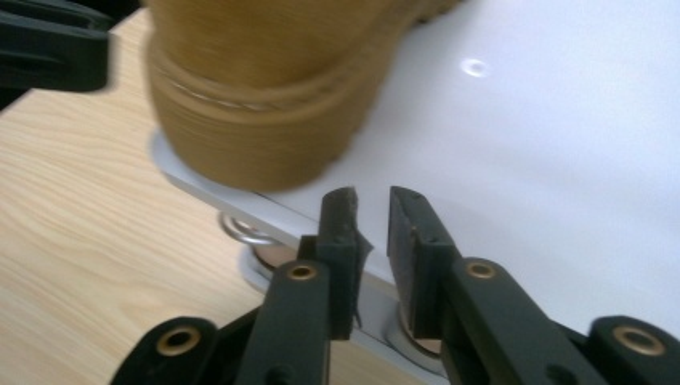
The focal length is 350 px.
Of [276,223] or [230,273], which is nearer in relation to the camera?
[276,223]

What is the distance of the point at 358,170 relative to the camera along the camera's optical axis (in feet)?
0.489

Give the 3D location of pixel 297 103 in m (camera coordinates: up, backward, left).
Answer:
(0.031, -0.120, 0.014)

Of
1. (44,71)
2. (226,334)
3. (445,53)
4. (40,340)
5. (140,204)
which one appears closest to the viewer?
(226,334)

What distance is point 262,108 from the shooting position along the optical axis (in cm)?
11.8

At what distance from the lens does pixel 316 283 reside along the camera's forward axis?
0.065 meters

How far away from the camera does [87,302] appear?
11.41 inches

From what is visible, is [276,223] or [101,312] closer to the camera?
[276,223]

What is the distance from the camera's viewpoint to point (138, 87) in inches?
16.53

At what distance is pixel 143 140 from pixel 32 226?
0.420 ft

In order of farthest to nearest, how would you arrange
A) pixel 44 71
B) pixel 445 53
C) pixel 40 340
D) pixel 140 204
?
pixel 140 204 → pixel 40 340 → pixel 445 53 → pixel 44 71

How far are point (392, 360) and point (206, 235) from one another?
192 millimetres

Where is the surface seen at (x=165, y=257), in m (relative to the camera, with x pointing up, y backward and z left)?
(-0.058, -0.309, 0.154)

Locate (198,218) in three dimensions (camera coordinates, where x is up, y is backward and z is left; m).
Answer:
(-0.025, -0.327, 0.133)

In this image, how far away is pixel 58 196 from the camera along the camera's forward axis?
34.3 centimetres

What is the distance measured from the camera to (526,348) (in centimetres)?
5.0

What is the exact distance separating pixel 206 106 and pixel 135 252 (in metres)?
0.251

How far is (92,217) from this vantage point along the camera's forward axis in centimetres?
33.1

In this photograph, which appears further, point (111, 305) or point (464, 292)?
point (111, 305)

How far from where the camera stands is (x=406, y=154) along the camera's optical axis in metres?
0.159

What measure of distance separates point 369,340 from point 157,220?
0.727ft

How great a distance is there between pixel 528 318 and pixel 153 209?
0.348 metres
